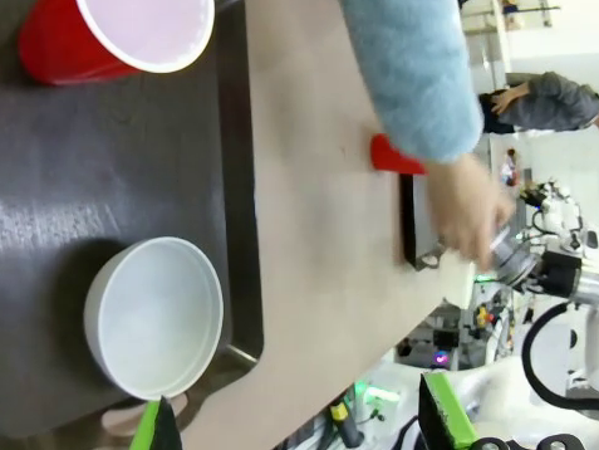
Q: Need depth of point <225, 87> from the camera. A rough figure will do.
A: Estimated at 42 centimeters.
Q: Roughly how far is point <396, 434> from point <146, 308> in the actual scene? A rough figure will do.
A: ~102 centimeters
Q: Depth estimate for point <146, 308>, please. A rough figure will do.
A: About 34 centimeters from the camera.
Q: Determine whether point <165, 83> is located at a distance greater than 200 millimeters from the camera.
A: Yes
